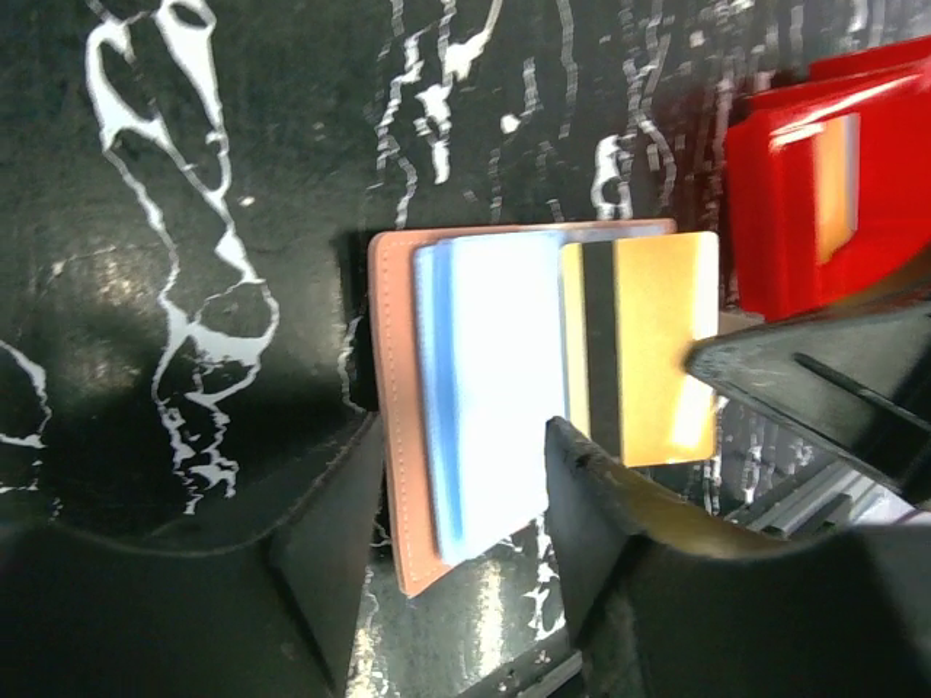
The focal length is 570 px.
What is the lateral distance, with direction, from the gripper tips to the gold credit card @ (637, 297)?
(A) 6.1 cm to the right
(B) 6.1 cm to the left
A
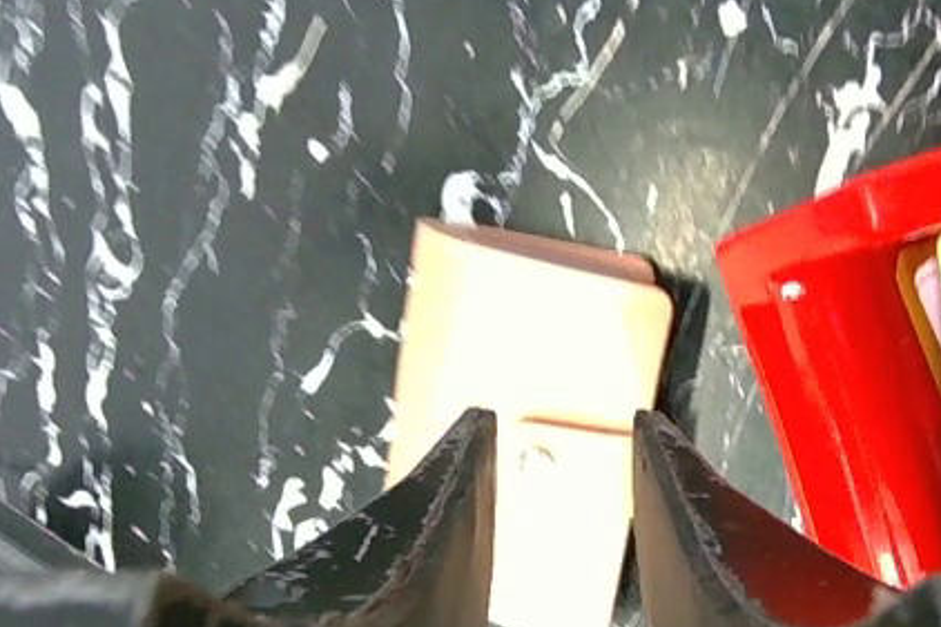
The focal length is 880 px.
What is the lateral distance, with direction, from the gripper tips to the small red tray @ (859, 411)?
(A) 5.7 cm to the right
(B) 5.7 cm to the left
A
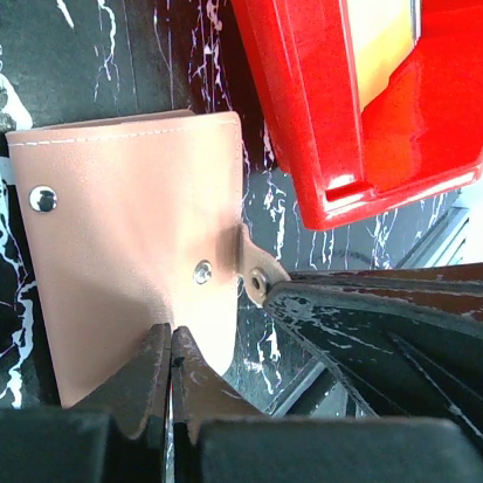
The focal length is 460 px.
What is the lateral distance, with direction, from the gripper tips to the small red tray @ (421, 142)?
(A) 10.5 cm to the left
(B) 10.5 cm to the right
B
